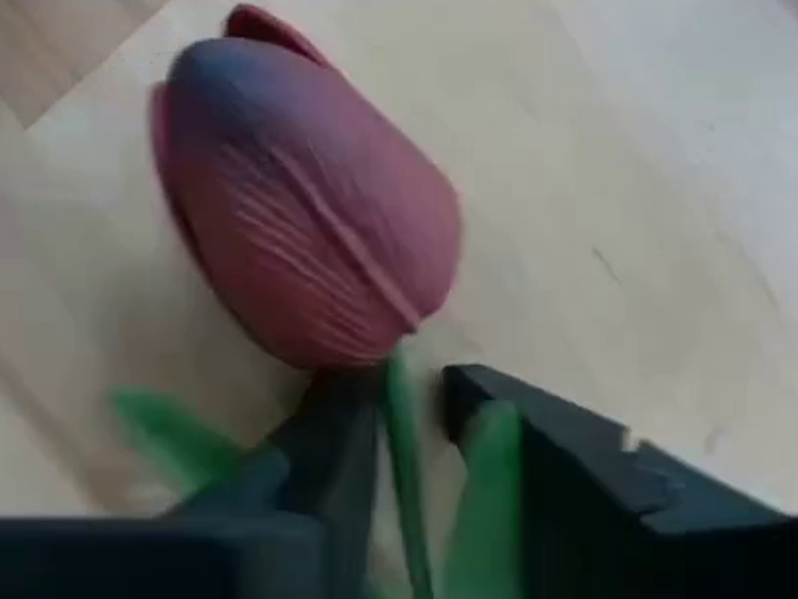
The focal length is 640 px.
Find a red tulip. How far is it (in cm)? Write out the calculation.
Pixel: (306, 209)
Edges: (168, 76), (418, 326)
Apparent span = sqrt((418 - 168)**2 + (326 - 76)**2) = 354 px
Actual span ~ 4.6 cm
Distance from the camera = focal length * actual span / apparent span = 640 * 4.6 / 354 = 8.3 cm
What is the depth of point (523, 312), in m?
0.102
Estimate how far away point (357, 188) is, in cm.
7.8
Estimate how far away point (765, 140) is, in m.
0.099
